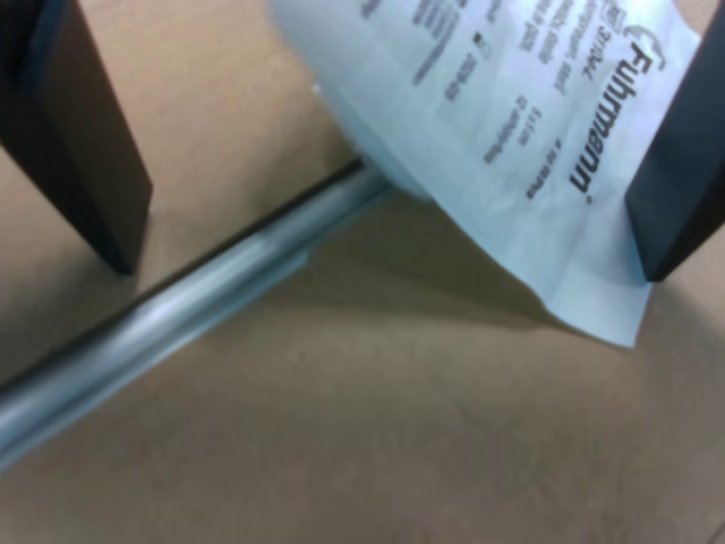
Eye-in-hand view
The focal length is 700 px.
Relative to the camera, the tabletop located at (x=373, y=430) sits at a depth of 102 millimetres.
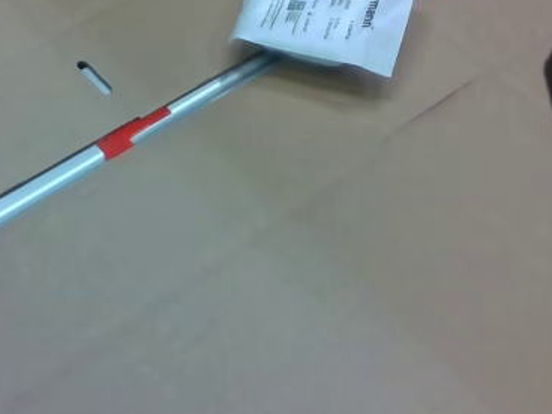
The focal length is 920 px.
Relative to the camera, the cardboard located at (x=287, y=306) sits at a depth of 397 millimetres.
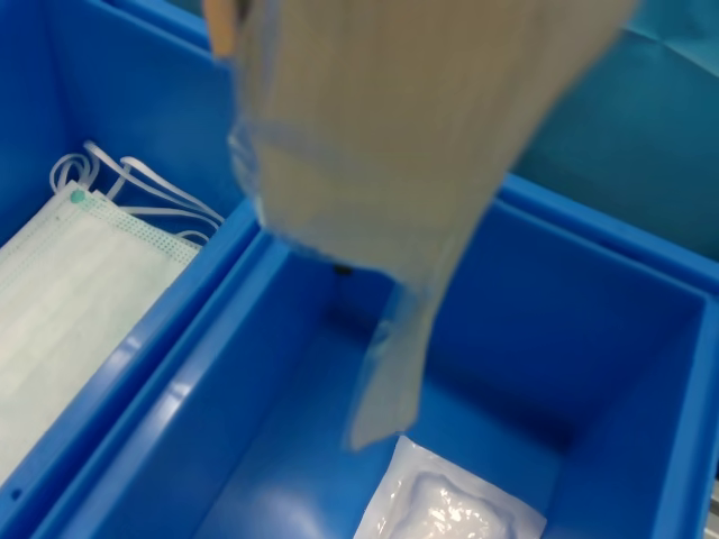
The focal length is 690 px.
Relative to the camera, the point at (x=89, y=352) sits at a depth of 317 millimetres.
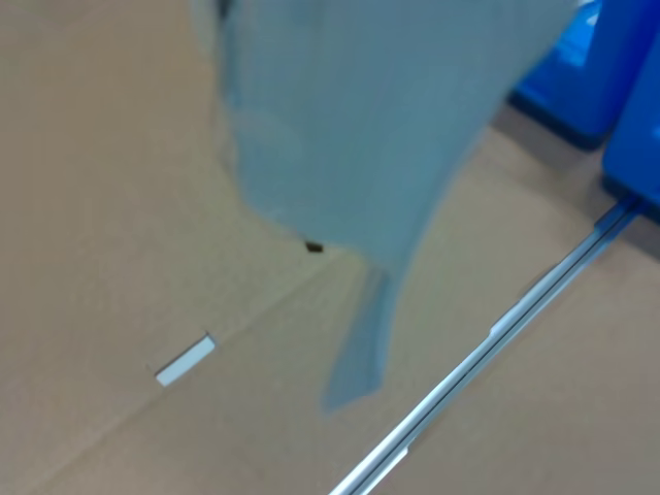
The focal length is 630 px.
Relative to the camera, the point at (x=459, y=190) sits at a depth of 328 millimetres.
